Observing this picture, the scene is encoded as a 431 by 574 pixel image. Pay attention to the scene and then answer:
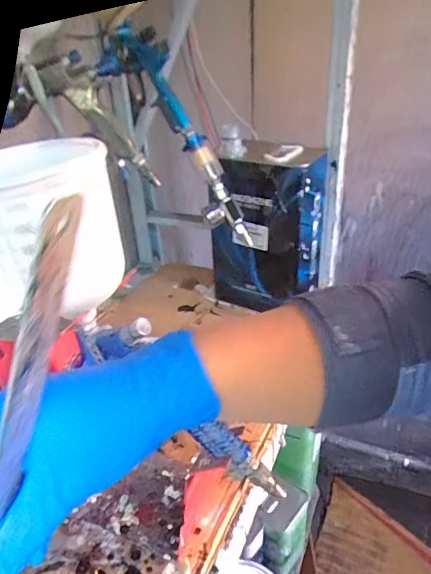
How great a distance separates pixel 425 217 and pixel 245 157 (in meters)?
0.903

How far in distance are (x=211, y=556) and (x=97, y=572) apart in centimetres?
10.4

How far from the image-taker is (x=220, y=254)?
0.775 m

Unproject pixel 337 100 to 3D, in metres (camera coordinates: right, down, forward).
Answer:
(0.188, -0.288, 0.703)

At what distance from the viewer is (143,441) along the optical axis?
0.246 meters

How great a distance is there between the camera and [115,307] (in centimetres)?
80.1

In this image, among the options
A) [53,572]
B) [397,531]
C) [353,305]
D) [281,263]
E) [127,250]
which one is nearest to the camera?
[353,305]

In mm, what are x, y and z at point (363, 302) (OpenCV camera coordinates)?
(95, 10, 293)

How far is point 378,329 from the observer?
282mm

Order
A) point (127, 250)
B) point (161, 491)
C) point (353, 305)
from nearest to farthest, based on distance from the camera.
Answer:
point (353, 305)
point (161, 491)
point (127, 250)

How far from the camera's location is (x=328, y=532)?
1339mm

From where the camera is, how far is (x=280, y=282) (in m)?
0.751

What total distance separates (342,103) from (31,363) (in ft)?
2.169

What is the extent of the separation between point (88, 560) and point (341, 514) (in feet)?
3.777

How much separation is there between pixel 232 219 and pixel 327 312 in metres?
0.357

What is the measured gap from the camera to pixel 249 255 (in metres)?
0.732

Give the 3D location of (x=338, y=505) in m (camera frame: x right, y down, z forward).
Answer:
(0.375, 0.668, 1.391)

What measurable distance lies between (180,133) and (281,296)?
30.4 centimetres

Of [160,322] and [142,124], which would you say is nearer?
[160,322]

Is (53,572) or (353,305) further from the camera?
(53,572)

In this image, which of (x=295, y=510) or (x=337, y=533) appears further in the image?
(x=337, y=533)

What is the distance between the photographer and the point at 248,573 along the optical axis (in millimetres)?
732

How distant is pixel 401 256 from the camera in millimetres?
1496
